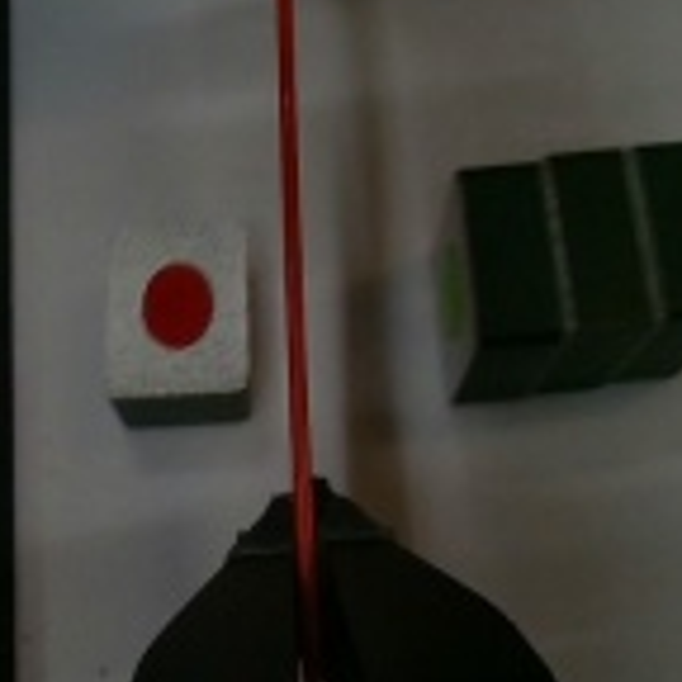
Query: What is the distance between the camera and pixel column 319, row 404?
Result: around 7.3 in
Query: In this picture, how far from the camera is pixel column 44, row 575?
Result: around 6.5 in
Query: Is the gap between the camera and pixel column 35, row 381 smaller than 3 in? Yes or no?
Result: no
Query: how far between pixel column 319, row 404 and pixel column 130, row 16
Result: around 4.0 in
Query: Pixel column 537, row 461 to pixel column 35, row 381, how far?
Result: around 4.9 in
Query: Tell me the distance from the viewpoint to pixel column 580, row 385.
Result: around 7.1 in
